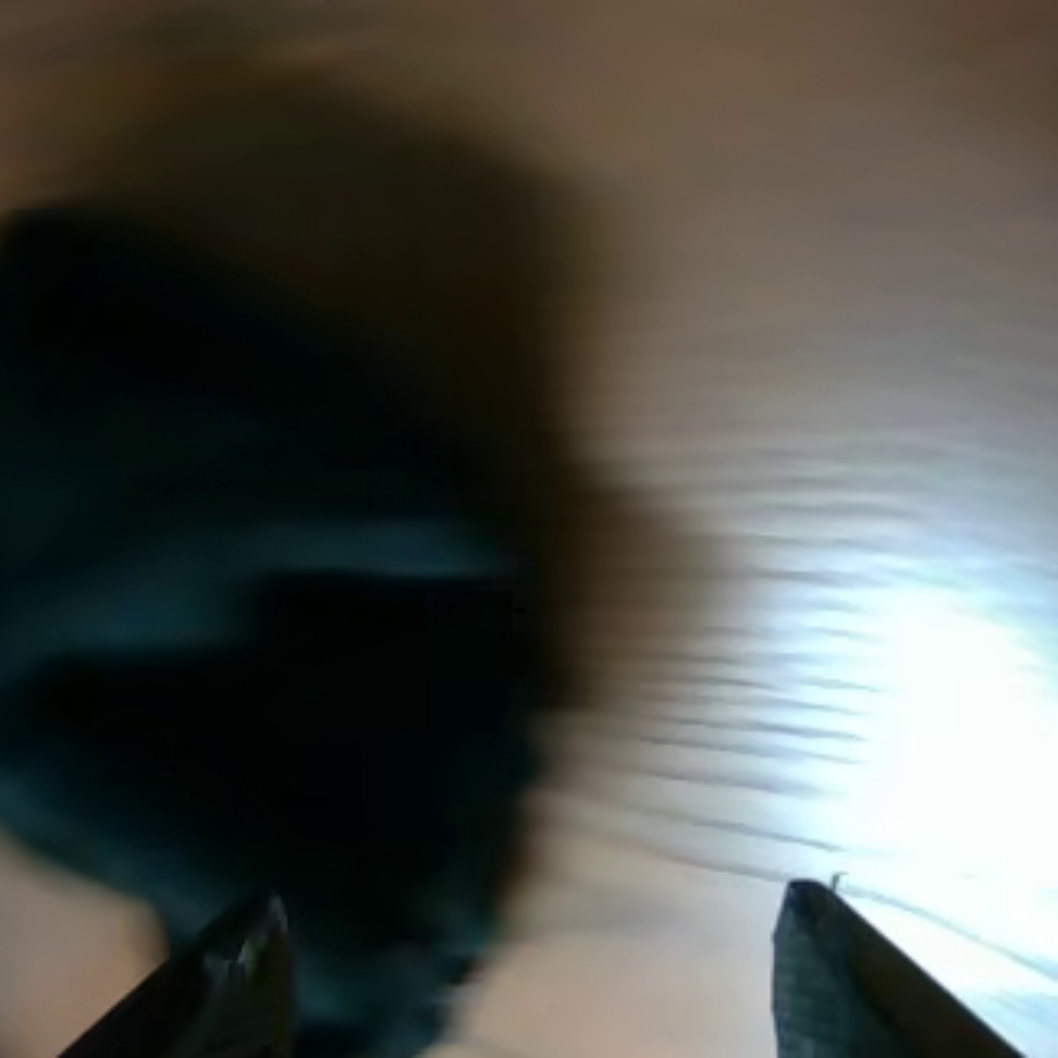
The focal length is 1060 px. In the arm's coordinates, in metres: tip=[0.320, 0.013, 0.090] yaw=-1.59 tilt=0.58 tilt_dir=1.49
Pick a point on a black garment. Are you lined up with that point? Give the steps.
Black garment: at (191, 462)
Going straight down, the gripper lands at: (873, 591)
Gap right in the image ~ -0.113 m
Gap up in the image ~ 0.015 m
Image right, in the arm's axes = (cos(yaw), sin(yaw)) = (cos(-1.59), sin(-1.59)) = (-0.019, -1.000)
Image up, in the arm's axes = (-sin(yaw), cos(yaw)) = (1.000, -0.019)
Move = gap right * image right + gap up * image up = -0.113 * (-0.019, -1.000) + 0.015 * (1.000, -0.019) = (0.017, 0.113) m
New position = tip + move = (0.320, 0.013) + (0.017, 0.113) = (0.337, 0.126) m
Distance to move = sqrt(0.017**2 + 0.113**2) = 0.114 m
Lined up (within 0.02 m)? 0.114 >= 0.02, so no
